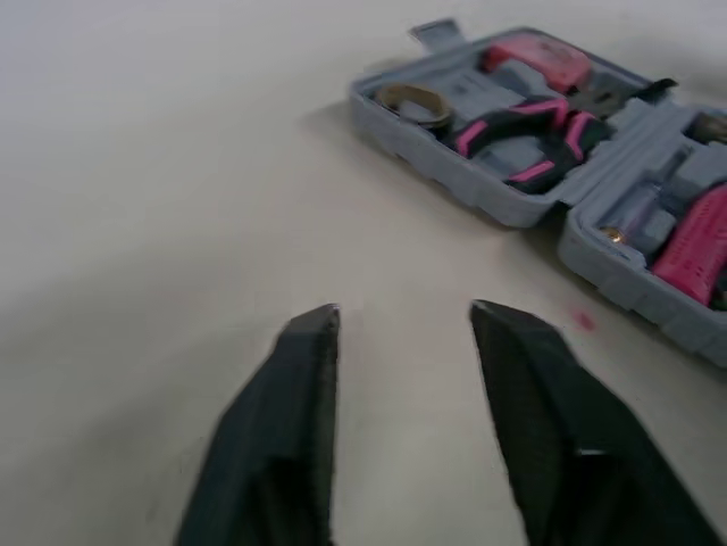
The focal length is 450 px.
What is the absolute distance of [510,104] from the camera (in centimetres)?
25.7

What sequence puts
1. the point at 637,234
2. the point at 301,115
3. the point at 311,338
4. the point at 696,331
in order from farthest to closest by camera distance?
the point at 301,115 → the point at 637,234 → the point at 696,331 → the point at 311,338

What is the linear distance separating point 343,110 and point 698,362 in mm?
198

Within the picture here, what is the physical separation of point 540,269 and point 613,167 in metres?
0.077

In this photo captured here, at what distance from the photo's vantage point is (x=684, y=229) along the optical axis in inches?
7.61

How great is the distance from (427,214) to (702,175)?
0.489 feet

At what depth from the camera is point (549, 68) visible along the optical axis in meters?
0.287

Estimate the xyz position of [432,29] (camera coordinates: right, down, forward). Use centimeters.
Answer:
(4.2, -15.8, 28.4)

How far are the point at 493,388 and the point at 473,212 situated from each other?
128 millimetres

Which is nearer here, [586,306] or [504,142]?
[586,306]

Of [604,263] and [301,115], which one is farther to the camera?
[301,115]

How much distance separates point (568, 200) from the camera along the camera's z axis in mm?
189

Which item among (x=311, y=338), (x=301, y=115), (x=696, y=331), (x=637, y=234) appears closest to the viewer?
(x=311, y=338)

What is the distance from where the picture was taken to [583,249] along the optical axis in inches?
6.80

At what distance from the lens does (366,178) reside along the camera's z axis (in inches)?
8.10

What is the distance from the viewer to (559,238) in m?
0.197

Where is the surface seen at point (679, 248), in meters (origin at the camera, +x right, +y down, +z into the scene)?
(0.129, -0.011, 0.182)

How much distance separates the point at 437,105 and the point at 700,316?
0.154 meters

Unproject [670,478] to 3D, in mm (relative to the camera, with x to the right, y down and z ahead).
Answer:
(38, 26, 56)

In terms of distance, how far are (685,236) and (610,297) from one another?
0.050m

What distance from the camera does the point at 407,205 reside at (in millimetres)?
197

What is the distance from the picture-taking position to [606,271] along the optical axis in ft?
0.556

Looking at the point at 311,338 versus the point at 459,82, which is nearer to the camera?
the point at 311,338
